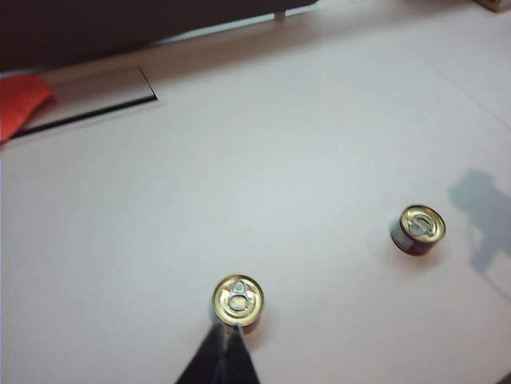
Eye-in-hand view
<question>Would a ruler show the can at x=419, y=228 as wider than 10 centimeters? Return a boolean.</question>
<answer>False</answer>
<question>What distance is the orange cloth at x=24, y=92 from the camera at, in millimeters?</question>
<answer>556 millimeters.</answer>
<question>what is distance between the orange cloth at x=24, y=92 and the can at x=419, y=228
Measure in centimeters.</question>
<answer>60.1 centimeters.</answer>
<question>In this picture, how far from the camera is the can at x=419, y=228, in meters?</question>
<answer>0.448 meters.</answer>
